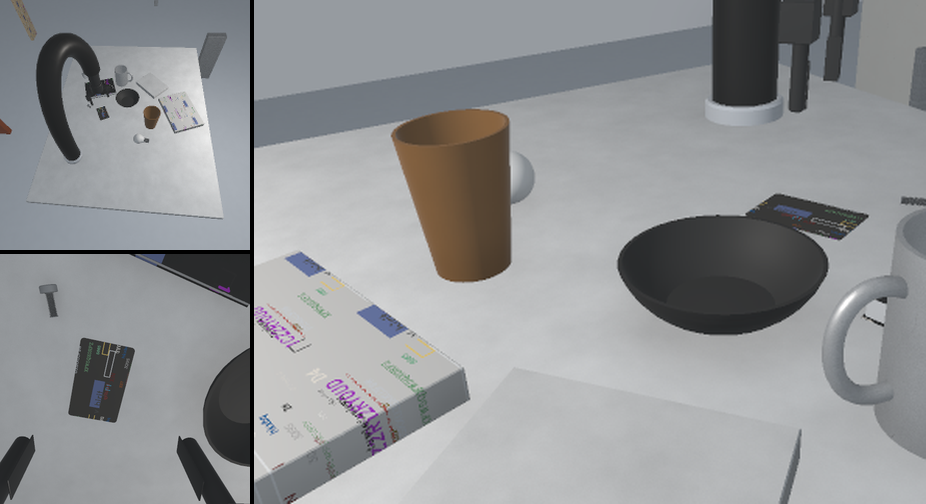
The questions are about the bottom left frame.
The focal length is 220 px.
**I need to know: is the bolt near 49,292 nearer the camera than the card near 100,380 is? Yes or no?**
Yes

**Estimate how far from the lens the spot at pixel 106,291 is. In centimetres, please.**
19.8 cm

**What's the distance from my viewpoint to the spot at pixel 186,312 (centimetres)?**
21.2 cm

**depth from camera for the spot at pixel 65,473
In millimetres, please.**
264 mm

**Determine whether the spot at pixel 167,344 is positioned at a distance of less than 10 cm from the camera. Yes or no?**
No

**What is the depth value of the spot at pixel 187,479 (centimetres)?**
28.4 cm

